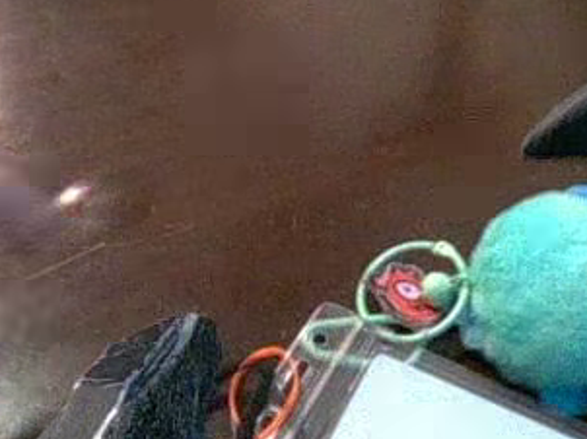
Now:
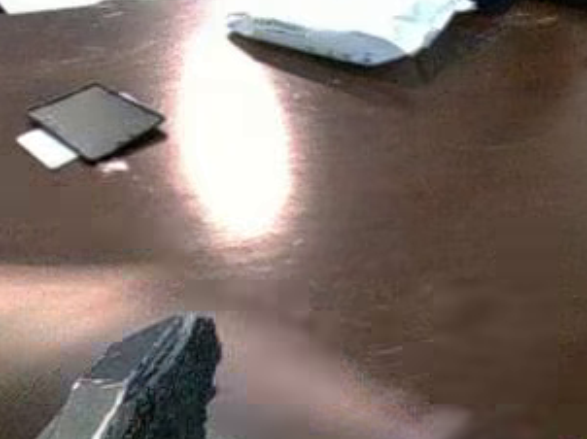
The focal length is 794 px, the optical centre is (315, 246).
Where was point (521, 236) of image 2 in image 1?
[192, 110]
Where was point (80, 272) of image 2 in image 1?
out of view
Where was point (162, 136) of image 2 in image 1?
out of view
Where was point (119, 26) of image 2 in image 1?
out of view
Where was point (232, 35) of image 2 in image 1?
out of view
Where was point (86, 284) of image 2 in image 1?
out of view
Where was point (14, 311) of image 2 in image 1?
out of view
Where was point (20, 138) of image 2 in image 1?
out of view
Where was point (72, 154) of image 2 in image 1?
out of view
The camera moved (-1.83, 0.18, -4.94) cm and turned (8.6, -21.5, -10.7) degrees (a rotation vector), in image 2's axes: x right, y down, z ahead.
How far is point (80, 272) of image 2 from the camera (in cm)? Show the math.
Match in image 1: out of view, so can't triangulate
Depth by eye ≈ 39.2 cm
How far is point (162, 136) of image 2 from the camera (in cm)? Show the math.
Match in image 1: out of view, so can't triangulate
Depth by eye ≈ 49.9 cm
